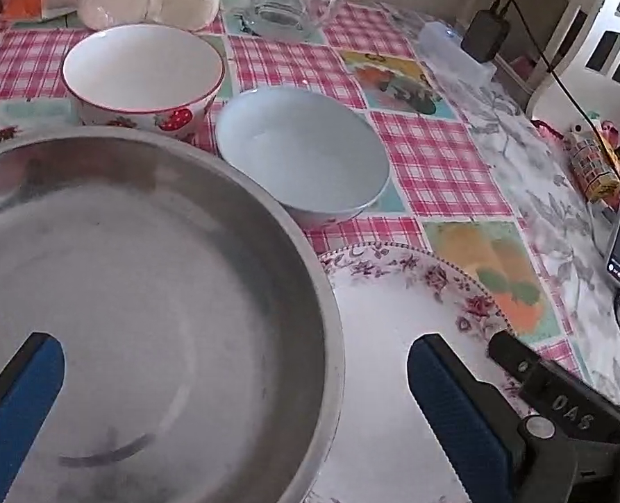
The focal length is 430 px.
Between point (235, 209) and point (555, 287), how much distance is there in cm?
30.1

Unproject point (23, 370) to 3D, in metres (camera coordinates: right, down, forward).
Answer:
(-0.063, 0.029, 0.078)

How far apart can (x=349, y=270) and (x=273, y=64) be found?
0.239 meters

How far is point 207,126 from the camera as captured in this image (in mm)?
320

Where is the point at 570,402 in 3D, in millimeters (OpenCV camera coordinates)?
(115, 66, 151)

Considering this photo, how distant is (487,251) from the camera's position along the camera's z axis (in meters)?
0.339

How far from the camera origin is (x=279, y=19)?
1.376 feet

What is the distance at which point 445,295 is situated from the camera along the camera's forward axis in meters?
0.279

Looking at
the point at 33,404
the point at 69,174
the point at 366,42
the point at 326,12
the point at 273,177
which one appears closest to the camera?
the point at 33,404

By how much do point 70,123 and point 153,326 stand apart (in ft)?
0.629

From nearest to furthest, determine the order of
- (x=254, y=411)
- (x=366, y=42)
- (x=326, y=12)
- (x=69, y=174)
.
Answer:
(x=254, y=411) → (x=69, y=174) → (x=326, y=12) → (x=366, y=42)

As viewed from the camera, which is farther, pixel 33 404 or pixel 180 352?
pixel 180 352

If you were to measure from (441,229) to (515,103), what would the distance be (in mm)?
336

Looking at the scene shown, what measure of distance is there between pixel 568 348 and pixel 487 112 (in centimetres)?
30.6

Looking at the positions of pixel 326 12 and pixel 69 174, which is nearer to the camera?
pixel 69 174

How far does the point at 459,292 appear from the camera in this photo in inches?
10.91

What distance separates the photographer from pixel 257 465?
0.163 m

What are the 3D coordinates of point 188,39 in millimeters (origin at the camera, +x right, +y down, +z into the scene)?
(-88, -160, 285)

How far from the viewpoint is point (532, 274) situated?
0.344 meters

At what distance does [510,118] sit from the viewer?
501mm

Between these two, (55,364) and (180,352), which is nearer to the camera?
(55,364)

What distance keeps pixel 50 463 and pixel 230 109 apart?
0.227m

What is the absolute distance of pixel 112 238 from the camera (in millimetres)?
210
